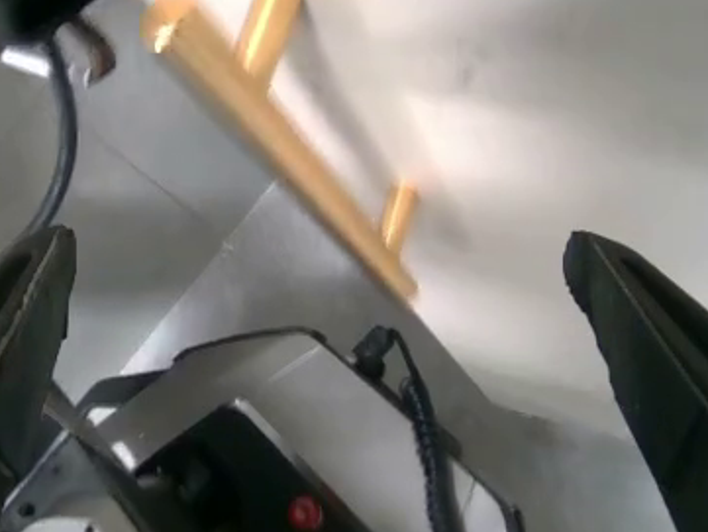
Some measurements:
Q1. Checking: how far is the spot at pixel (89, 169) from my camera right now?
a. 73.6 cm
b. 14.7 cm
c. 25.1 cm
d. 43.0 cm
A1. a.

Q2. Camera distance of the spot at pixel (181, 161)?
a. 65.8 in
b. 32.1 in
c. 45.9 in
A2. b.

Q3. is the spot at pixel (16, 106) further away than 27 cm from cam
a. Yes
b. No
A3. a.

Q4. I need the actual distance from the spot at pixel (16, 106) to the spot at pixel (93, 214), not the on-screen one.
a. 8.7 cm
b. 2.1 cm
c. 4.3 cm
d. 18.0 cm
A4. d.

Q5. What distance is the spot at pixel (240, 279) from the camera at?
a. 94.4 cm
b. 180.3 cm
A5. a.

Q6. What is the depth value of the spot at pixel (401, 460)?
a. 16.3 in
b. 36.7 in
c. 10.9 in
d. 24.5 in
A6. d.

